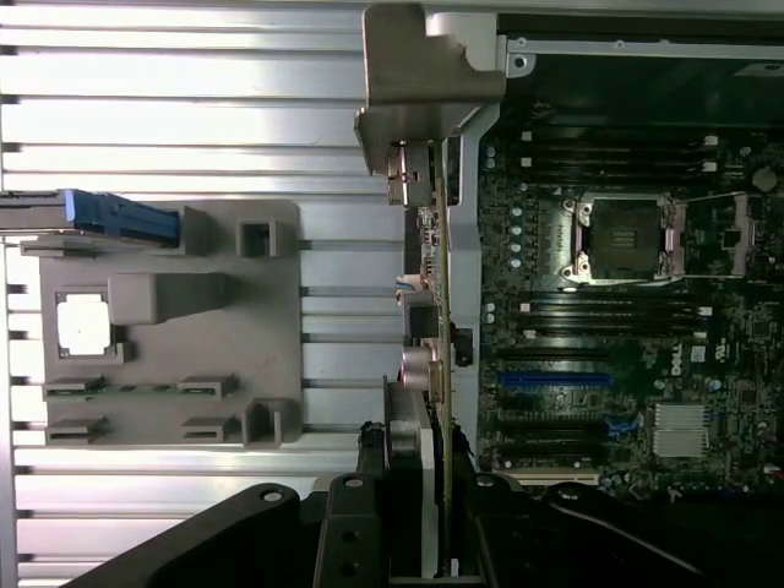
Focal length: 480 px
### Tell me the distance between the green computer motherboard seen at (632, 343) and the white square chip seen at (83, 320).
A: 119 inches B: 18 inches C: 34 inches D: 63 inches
B: 18 inches

